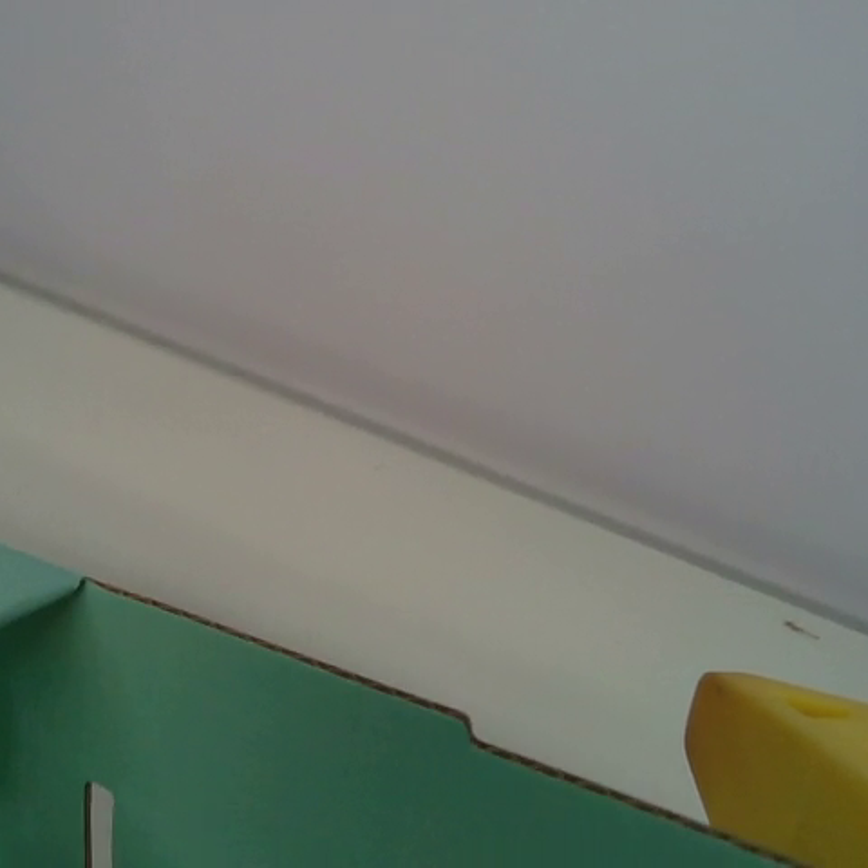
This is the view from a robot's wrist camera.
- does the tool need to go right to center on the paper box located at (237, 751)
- No.
